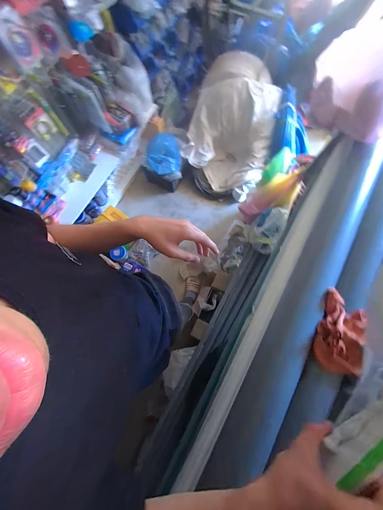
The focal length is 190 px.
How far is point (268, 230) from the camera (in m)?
0.878
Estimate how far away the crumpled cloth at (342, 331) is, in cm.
38.1
